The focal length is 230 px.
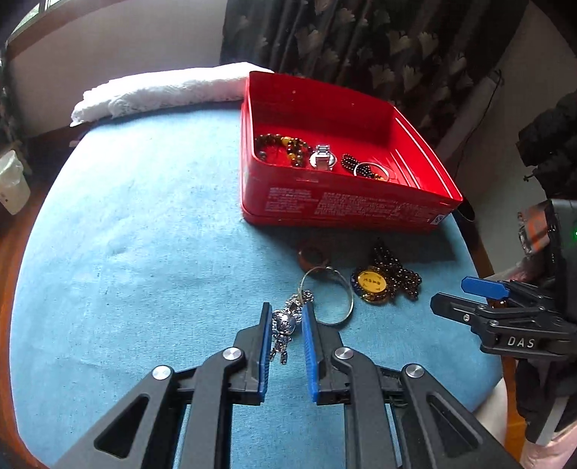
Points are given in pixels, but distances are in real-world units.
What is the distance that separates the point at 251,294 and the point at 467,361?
24.6cm

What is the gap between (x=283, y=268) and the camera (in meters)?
0.19

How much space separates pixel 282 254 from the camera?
19.4cm

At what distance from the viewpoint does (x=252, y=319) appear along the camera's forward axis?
6.23 inches

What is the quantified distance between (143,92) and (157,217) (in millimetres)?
229

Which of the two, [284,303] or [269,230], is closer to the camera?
[284,303]

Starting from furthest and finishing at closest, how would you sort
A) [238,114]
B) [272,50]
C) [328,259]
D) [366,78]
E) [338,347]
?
1. [366,78]
2. [272,50]
3. [238,114]
4. [328,259]
5. [338,347]

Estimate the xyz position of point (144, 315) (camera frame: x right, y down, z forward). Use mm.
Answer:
(-104, 57, 137)

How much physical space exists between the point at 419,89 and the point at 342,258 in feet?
3.61

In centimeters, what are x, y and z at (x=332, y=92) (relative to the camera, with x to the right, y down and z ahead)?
(6.9, -22.5, 31.1)

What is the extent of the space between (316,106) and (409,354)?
0.36m

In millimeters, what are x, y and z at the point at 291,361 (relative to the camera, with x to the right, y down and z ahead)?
(2, 89, 146)

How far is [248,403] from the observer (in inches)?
2.32

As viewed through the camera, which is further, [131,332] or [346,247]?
[346,247]

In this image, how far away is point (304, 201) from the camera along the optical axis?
0.610 ft

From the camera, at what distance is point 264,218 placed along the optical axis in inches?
7.74

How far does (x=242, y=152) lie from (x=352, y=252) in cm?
15.1

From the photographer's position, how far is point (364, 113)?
34.5 cm

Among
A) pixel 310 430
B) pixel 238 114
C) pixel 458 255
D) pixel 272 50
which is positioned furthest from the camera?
pixel 272 50

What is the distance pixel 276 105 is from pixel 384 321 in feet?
1.07

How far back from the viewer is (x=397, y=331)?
0.18m

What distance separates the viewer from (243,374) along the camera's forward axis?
66 millimetres

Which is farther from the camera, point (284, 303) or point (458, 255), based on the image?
point (458, 255)
